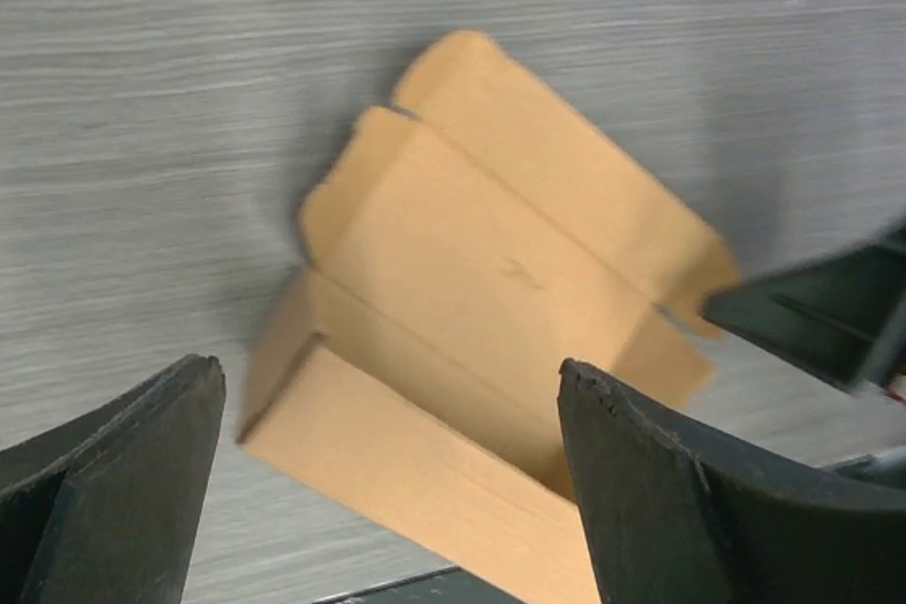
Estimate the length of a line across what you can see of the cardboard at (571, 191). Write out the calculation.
Physical size ≈ 4.9 cm
Endpoints: (550, 219), (611, 141)
Apparent size = √((611 − 550)² + (219 − 141)²) = 99 px
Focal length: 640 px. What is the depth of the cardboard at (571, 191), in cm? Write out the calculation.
Depth = focal length × physical size / apparent size = 640 × 4.9 / 99 = 31.7 cm
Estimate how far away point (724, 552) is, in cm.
7.5
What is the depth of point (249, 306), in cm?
30.2
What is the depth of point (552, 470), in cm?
35.3
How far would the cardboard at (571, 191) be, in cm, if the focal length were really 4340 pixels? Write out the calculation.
Depth = focal length × physical size / apparent size = 4340 × 4.9 / 99 = 214.8 cm
